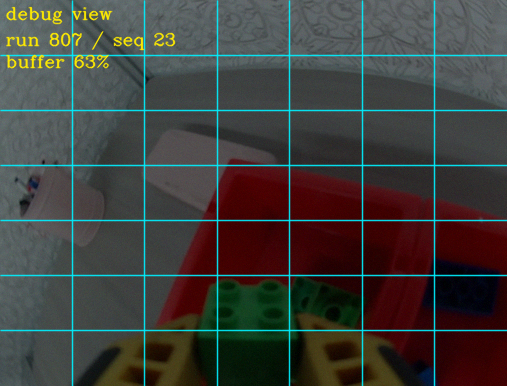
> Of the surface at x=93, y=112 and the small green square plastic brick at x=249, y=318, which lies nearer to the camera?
small green square plastic brick at x=249, y=318
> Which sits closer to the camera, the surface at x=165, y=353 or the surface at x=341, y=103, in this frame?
surface at x=165, y=353
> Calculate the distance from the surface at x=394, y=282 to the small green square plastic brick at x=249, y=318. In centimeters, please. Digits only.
6.8
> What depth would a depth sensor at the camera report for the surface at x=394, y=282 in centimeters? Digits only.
10.1
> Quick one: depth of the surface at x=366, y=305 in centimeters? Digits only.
16.4
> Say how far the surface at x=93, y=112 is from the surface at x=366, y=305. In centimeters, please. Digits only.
54.3
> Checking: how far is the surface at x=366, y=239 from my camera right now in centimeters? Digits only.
17.8
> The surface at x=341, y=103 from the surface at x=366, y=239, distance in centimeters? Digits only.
14.5
